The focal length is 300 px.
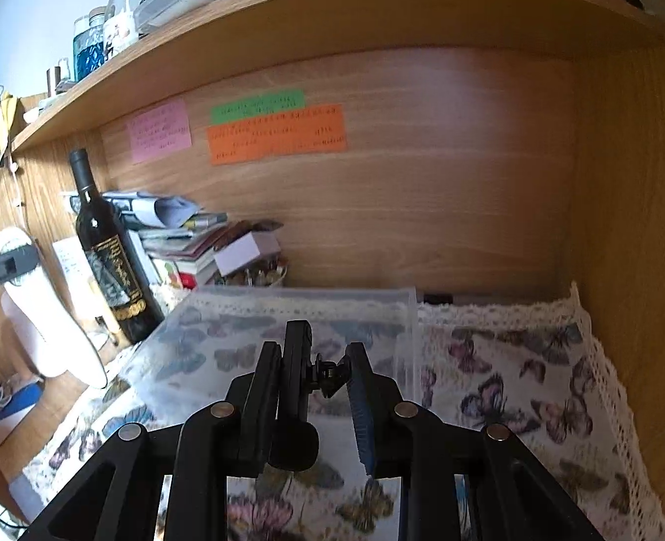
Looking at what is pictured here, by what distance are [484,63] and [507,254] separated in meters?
0.26

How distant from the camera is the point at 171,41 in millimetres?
150

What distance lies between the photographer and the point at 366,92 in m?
0.33

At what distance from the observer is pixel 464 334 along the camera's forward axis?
0.33 metres

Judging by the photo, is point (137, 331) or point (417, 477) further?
point (137, 331)

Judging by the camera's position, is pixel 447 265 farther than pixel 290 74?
Yes

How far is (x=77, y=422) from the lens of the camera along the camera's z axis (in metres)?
0.23

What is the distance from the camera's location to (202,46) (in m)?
0.18

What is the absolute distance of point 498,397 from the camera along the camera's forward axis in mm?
245

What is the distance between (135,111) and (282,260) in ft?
1.23

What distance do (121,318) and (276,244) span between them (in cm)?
25.7

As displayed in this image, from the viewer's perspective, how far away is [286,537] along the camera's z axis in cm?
15.5

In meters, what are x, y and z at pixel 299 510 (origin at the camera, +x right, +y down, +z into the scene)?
(-0.021, 0.180, 0.175)

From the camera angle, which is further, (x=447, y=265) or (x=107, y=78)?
(x=447, y=265)

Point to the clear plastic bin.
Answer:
[396,317]

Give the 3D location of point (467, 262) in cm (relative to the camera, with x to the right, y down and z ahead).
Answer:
(19.1, -1.2, 40.3)

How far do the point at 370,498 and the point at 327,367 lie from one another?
0.519 ft

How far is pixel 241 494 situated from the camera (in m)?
0.19
